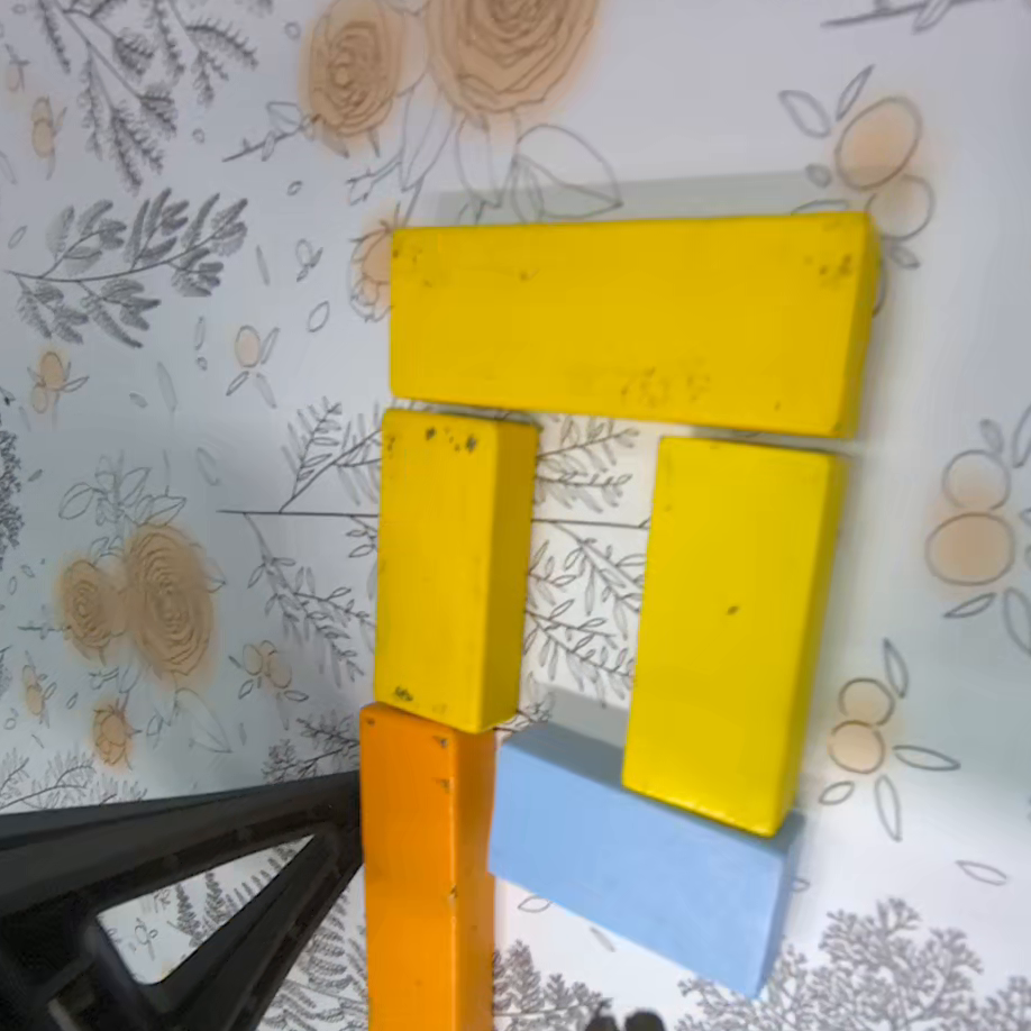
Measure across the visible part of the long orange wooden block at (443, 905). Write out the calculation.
Actual size ≈ 3.1 cm
Edges: (365, 905), (494, 905)
Size in the image = 494 − 365 = 129 px
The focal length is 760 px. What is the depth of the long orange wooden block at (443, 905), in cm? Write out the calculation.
Depth = focal length × actual size ÷ size in the image = 760 × 3.1 ÷ 129 = 18.3 cm
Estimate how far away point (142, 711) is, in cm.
23.7
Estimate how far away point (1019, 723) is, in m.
0.123
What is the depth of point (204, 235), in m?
0.193
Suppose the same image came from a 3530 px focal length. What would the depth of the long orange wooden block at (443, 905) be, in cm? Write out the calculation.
Depth = focal length × actual size ÷ size in the image = 3530 × 3.1 ÷ 129 = 84.8 cm
